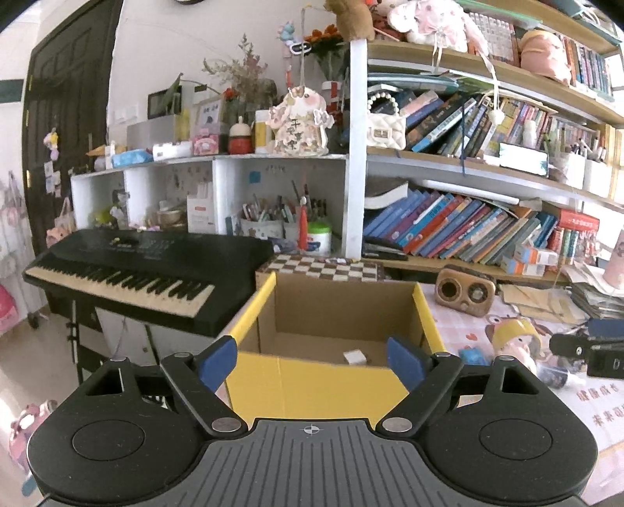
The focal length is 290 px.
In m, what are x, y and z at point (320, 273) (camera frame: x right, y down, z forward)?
(0.016, 0.009, 0.646)

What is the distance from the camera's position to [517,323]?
0.389 m

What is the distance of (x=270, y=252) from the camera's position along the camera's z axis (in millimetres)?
774

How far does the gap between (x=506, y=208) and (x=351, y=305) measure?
588 millimetres

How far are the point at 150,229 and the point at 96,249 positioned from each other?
0.210m

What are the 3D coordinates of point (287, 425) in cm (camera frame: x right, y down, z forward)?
(-0.6, 3.6, 6.0)

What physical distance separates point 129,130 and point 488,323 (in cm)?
142.3

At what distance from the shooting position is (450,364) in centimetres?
8.8

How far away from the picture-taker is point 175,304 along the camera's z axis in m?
0.558

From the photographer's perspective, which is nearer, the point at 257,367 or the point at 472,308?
the point at 257,367

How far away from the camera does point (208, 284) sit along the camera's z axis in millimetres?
635

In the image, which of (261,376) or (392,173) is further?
(392,173)

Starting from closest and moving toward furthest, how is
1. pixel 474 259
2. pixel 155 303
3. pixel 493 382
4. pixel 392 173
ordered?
pixel 493 382
pixel 155 303
pixel 474 259
pixel 392 173

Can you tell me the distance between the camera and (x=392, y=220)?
2.533 ft

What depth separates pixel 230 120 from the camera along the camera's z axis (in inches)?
30.45

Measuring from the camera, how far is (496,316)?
0.560 m

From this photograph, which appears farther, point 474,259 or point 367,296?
point 474,259

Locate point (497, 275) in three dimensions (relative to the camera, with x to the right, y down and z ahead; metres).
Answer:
(0.510, 0.018, 0.696)

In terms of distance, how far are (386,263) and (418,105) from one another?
427 mm

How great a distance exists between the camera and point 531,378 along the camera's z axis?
68 millimetres

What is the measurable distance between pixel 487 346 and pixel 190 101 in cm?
123.0

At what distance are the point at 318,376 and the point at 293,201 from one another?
74.9cm

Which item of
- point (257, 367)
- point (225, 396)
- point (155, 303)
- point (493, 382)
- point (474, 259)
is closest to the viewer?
point (493, 382)
